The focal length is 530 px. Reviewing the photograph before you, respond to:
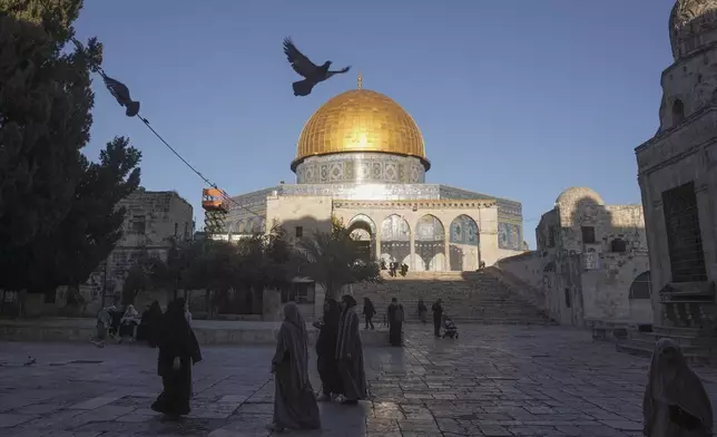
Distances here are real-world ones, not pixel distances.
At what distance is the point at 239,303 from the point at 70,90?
11299 millimetres

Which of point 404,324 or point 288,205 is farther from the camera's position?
point 288,205

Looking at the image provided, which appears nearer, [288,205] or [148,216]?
[148,216]

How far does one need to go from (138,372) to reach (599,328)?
1174 cm

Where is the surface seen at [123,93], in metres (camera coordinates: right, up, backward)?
(-4.62, 2.46, -10.38)

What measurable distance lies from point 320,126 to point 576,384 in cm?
3600

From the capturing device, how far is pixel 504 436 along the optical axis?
4270 mm

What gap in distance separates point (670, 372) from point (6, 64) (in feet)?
34.6

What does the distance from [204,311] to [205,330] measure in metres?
10.9

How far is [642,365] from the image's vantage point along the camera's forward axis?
9250mm

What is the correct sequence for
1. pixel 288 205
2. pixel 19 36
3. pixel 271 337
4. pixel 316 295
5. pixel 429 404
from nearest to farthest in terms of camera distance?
1. pixel 429 404
2. pixel 19 36
3. pixel 271 337
4. pixel 316 295
5. pixel 288 205

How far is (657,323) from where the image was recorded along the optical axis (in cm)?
1086

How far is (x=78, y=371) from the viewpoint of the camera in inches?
302

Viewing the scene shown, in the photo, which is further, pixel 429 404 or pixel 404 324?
pixel 404 324

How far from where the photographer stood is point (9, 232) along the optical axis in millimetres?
11117

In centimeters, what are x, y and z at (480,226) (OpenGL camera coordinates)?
(764, -52, -3316)

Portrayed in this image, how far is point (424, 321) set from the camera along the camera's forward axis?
20953mm

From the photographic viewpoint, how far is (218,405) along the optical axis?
5418 millimetres

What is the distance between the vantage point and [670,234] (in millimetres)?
10680

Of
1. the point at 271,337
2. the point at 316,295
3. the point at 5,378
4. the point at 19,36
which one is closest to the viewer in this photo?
the point at 5,378

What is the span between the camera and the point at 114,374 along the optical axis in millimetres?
7598

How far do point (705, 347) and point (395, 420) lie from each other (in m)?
6.93

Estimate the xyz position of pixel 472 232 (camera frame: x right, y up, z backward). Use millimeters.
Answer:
(9386, -1145, -43500)
